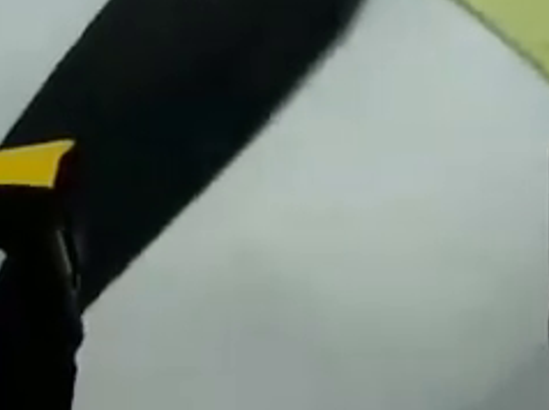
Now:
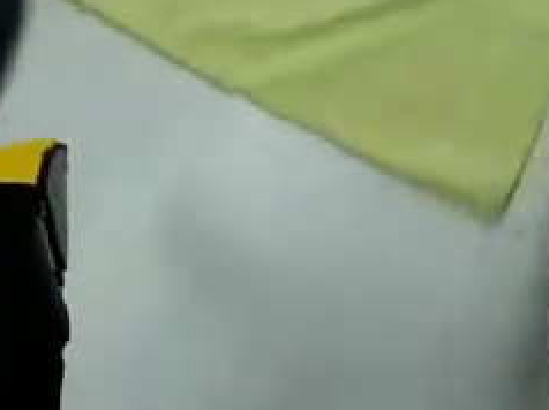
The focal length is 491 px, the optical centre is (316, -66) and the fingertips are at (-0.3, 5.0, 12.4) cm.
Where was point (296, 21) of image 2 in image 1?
out of view
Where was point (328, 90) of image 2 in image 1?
out of view
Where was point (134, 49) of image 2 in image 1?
[487, 37]
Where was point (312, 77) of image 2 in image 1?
out of view
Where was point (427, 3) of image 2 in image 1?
out of view
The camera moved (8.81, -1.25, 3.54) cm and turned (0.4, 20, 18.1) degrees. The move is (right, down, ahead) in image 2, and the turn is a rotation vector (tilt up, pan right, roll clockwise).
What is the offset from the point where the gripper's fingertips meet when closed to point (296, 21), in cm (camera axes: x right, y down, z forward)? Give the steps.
Match in image 1: out of view, so can't triangulate
Depth by eye ≈ 18.4 cm
Right of the camera = (x − centre x) × depth ÷ focal length = (296 − 316) × 18.4 ÷ 491 = -0.7 cm
Down from the camera = (y − centre y) × depth ÷ focal length = (21 − (-66)) × 18.4 ÷ 491 = 3.3 cm
From the fingertips = (right, down, depth) − fingertips = (-0.7, 3.3, 18.4) − (-0.3, 5.0, 12.4) = (-0.4, -1.7, 6.0) cm
Would the fingertips close on that exact spot? no
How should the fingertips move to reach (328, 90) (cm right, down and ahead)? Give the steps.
Match in image 1: out of view, so can't triangulate
Depth by eye ≈ 16.5 cm
Right of the camera ≈ 0.4 cm
Down from the camera ≈ 5.5 cm
From the fingertips = (right, down, depth) − fingertips = (0.4, 5.5, 16.5) − (-0.3, 5.0, 12.4) = (0.7, 0.5, 4.1) cm
Would the fingertips close on that exact spot? no
